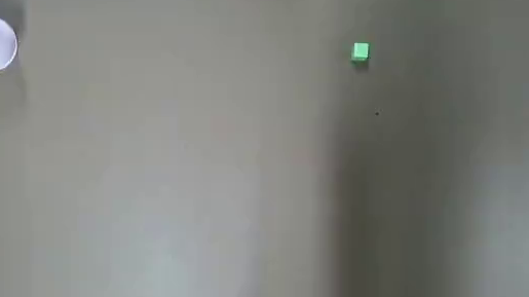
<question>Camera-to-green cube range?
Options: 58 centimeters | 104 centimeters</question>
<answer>58 centimeters</answer>
